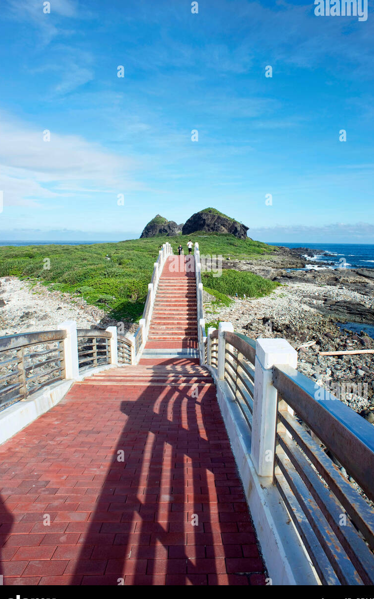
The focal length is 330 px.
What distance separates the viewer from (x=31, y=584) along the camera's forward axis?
240cm

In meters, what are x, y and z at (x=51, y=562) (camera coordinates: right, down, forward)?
(-1.02, 1.98, 2.57)

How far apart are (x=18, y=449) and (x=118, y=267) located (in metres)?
29.5

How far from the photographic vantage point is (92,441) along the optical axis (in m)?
4.56

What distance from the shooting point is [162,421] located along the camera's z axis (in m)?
5.29

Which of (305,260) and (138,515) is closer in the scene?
(138,515)

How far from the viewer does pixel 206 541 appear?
279 centimetres

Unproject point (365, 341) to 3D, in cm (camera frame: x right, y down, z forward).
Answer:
(1028, 239, 1869)

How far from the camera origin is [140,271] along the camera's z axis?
3093 cm

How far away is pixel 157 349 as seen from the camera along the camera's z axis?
573 inches

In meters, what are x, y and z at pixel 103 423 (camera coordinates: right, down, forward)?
(-1.29, 1.93, 5.19)

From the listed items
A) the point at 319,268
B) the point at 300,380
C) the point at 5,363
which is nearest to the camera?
the point at 300,380

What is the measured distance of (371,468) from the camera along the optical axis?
1.36m

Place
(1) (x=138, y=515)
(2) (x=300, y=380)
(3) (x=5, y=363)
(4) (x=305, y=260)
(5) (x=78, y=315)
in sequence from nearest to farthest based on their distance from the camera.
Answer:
(2) (x=300, y=380), (1) (x=138, y=515), (3) (x=5, y=363), (5) (x=78, y=315), (4) (x=305, y=260)

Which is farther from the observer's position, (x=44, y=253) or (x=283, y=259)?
(x=283, y=259)

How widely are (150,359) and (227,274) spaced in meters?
20.2

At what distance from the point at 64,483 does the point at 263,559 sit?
6.88 ft

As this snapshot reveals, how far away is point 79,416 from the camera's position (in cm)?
548

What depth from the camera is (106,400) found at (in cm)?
631

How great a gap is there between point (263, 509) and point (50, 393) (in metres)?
4.34

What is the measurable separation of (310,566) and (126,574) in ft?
4.27

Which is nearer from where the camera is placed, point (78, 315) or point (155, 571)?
point (155, 571)

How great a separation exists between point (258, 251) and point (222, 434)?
66.5 m
